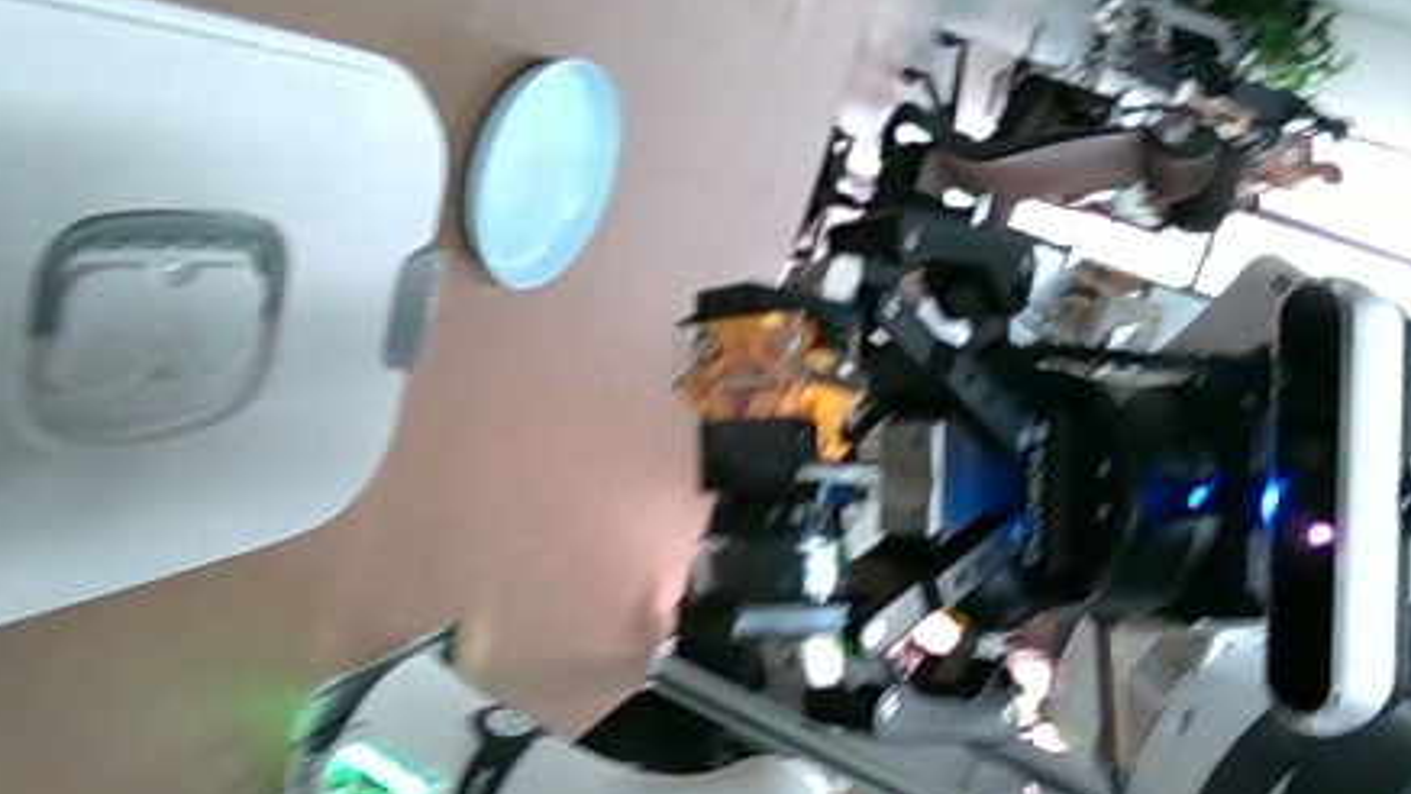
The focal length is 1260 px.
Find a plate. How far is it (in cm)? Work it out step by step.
Location: (547, 153)
Edges: (513, 284), (570, 58)
Size in the image = sqrt((570 - 513)^2 + (284 - 58)^2) = 233 px
True size: about 18.1 cm
Depth = focal length * true size / size in the image = 1260 * 18.1 / 233 = 97.9 cm
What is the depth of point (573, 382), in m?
1.187
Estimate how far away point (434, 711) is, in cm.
103.6
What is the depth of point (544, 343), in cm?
110.7
